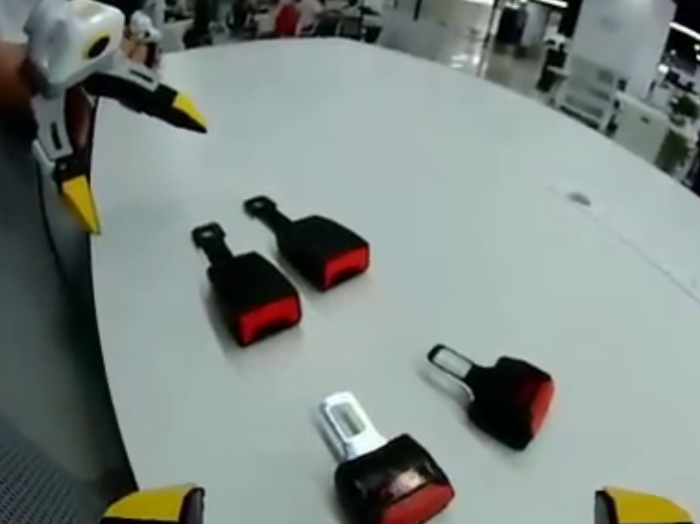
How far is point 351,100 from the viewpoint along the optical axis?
0.767m

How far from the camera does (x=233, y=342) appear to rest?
10.41 inches

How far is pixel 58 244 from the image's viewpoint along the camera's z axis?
0.344 m

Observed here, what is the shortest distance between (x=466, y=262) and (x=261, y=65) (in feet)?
3.283

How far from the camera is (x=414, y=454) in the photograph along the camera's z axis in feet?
0.589

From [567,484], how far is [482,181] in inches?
16.12

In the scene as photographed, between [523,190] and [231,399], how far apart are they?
1.510 feet

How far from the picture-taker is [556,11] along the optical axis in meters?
3.911

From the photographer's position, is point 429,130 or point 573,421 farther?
point 429,130

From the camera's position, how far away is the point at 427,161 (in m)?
0.540

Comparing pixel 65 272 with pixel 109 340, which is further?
pixel 65 272

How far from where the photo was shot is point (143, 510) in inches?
3.12

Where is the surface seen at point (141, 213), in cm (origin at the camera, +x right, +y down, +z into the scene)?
(-23.0, -5.9, 38.8)

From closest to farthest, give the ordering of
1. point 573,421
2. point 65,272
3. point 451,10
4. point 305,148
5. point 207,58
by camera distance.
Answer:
point 573,421 < point 65,272 < point 305,148 < point 207,58 < point 451,10

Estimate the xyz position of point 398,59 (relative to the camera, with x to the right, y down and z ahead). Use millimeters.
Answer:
(160, -746, 1296)

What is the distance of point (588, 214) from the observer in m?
0.480

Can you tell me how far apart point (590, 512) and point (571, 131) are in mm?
941

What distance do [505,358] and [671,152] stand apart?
2.904 m

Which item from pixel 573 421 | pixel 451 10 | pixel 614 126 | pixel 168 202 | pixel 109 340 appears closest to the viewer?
pixel 573 421

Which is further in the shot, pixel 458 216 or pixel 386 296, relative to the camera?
pixel 458 216

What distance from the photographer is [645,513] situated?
0.219 feet

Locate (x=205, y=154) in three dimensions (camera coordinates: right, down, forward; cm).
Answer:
(-20.2, -15.4, 51.2)

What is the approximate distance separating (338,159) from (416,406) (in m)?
0.365
